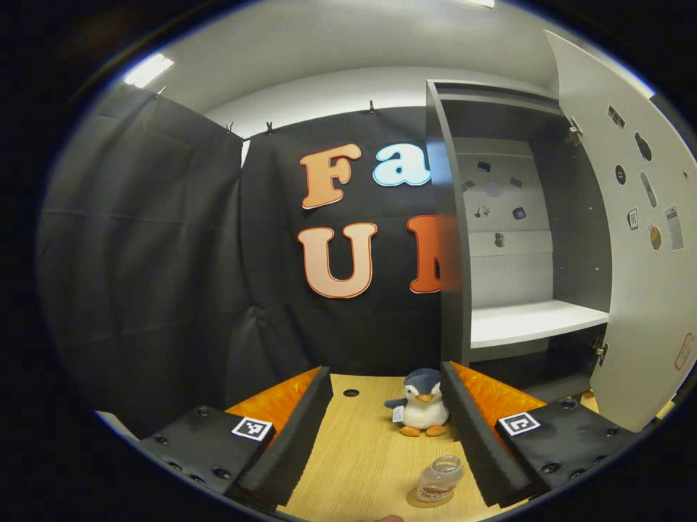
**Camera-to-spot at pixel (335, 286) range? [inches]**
35.3 inches

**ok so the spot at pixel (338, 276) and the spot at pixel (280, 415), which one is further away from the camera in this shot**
The spot at pixel (338, 276)

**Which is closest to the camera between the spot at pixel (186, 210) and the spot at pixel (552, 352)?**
The spot at pixel (552, 352)

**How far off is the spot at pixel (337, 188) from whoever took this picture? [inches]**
36.5 inches

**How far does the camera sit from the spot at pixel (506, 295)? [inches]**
22.1 inches

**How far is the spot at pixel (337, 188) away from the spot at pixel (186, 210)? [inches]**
25.5 inches

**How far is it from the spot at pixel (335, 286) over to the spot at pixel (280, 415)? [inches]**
32.0 inches

